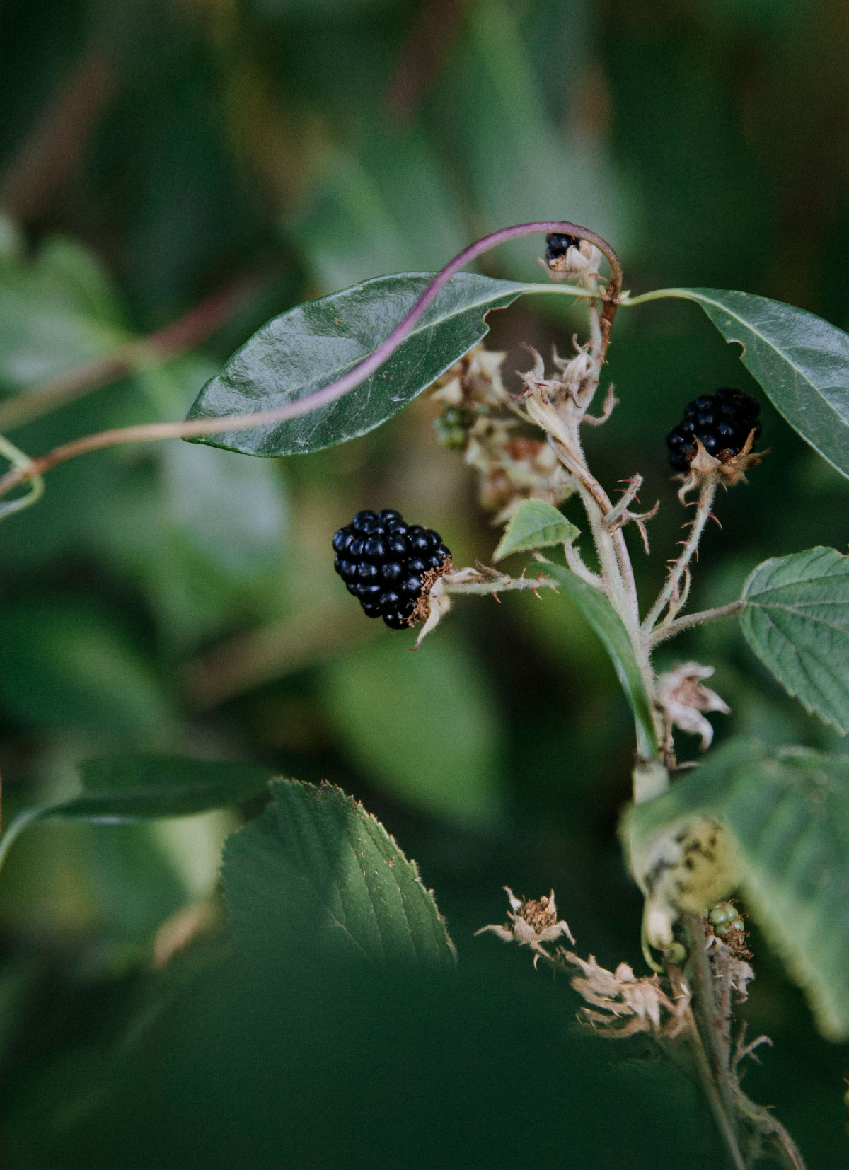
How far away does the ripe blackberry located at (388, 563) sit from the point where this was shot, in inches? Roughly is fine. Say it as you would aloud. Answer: Seven inches.
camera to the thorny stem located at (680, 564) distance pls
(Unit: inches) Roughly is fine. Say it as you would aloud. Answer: Six inches.
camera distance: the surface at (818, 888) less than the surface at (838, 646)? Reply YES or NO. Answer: YES.
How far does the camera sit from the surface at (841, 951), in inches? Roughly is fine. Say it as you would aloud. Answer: Five inches.
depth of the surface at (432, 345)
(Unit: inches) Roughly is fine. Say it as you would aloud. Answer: Seven inches.
